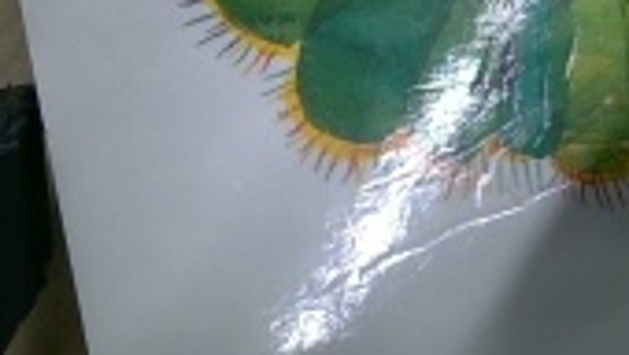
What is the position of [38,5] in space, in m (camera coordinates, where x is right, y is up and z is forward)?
(-0.029, 0.018, 0.083)

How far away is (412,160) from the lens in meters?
0.089

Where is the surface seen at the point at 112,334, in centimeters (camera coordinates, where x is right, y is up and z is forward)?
(-2.0, -1.5, 8.3)

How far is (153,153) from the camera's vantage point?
0.276ft

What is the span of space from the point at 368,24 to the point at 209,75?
0.019 m

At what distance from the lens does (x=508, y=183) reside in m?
0.091

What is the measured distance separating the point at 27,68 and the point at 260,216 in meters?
0.046

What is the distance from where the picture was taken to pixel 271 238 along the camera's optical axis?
0.086m

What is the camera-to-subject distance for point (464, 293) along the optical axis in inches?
3.51

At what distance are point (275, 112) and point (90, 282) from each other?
26 mm

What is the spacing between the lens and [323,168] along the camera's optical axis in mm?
87

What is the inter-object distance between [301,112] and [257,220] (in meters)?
0.012

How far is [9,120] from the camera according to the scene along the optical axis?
0.080 m

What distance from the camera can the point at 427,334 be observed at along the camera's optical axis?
0.088 metres

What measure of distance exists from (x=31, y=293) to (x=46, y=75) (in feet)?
0.078

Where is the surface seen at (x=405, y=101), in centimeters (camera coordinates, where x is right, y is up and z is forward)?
(1.0, 0.9, 8.9)

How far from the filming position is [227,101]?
8.6 cm
